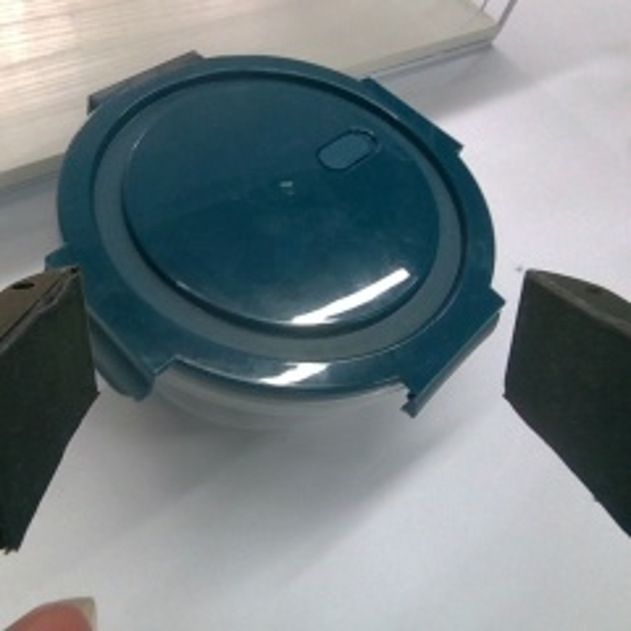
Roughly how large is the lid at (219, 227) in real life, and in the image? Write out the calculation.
Physical size ≈ 14.1 cm
Edge pixels: (61, 219), (491, 243)
Size in the image = √((491 − 61)² + (243 − 219)²) = 431 px
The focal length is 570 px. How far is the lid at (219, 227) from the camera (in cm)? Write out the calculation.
Depth = focal length × physical size ÷ size in the image = 570 × 14.1 ÷ 431 = 18.6 cm
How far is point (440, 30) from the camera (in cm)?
36.3
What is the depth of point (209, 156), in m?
0.194
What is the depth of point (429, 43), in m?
0.353
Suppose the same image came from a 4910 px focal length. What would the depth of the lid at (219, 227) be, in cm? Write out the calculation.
Depth = focal length × physical size ÷ size in the image = 4910 × 14.1 ÷ 431 = 160.6 cm
